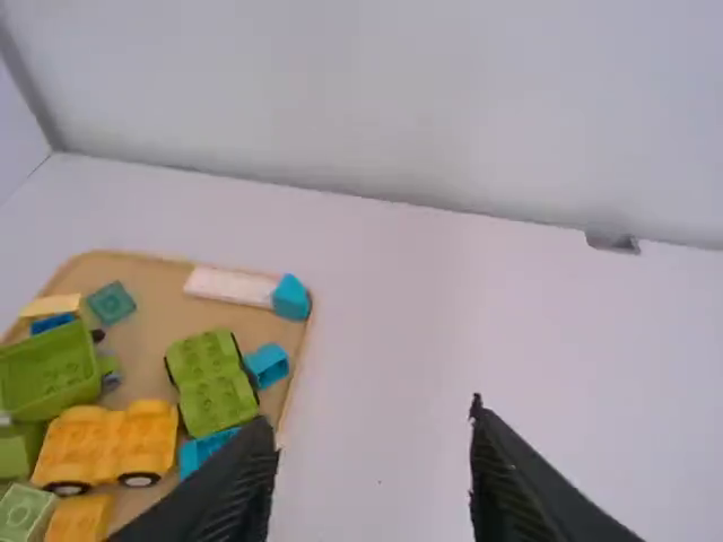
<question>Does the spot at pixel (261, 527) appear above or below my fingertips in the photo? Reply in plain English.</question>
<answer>The spot at pixel (261, 527) appears below the fingertips in the photo.</answer>
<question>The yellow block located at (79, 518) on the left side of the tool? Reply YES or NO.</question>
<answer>YES.</answer>
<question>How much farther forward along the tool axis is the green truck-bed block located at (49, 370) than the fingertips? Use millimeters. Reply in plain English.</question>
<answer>The axial distance from the jaws to the green truck-bed block located at (49, 370) is 206 mm.</answer>
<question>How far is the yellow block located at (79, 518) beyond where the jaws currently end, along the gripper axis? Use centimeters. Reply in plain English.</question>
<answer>Counting only the direction the gripper points, the yellow block located at (79, 518) is ahead of the jaw tips by 12.5 cm.</answer>
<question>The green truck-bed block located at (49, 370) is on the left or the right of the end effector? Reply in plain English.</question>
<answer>To center on the green truck-bed block located at (49, 370), the arm must translate left.</answer>
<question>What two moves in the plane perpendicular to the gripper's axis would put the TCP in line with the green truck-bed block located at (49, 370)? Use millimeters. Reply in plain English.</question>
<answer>To center the green truck-bed block located at (49, 370) on the tool axis, the gripper moves 254 mm left and 147 mm down.</answer>
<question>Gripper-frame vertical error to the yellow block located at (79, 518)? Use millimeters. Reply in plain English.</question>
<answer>The up/down offset of the yellow block located at (79, 518) from the tool axis, in the gripper's own frame, is 208 mm down.</answer>
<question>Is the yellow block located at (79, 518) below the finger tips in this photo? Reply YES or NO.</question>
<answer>YES.</answer>
